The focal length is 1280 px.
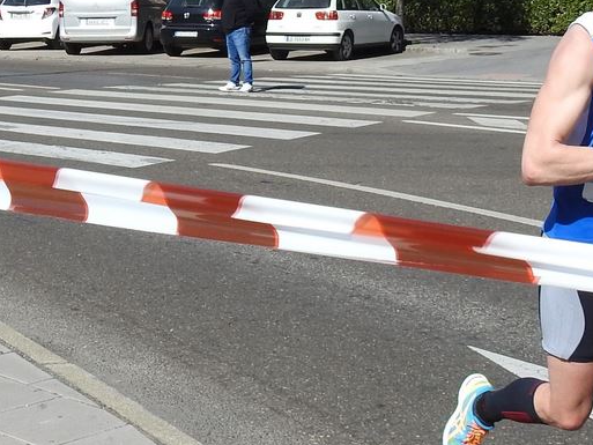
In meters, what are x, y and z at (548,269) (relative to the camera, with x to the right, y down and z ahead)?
(0.69, 0.13, 3.47)

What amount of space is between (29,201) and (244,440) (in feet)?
4.03

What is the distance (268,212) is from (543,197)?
5.95m

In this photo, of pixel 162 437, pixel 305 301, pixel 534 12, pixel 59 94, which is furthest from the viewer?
pixel 534 12

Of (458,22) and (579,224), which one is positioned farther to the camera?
(458,22)

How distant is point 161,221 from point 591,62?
170 cm

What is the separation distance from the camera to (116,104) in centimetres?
1729

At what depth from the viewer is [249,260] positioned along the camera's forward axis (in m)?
8.00

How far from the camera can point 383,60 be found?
27.4 m

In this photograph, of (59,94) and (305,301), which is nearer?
(305,301)

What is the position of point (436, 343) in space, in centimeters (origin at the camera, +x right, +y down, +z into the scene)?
(66, 58, 605)

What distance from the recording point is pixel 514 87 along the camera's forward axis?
20738mm

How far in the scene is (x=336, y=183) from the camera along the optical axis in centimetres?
1042

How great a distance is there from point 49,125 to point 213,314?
8.69 meters

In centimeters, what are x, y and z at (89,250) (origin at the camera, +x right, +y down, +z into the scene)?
(-135, 18, 843)

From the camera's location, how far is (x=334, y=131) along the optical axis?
14.1 m

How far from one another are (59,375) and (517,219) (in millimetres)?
4211

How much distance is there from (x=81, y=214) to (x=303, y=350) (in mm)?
1659

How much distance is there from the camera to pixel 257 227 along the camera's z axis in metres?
4.17

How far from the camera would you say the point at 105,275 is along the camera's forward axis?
7.72 meters

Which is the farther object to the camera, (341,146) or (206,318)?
(341,146)

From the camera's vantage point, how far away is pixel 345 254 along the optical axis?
393 centimetres

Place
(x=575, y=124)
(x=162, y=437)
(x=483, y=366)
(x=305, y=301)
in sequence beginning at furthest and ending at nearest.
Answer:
1. (x=305, y=301)
2. (x=483, y=366)
3. (x=162, y=437)
4. (x=575, y=124)
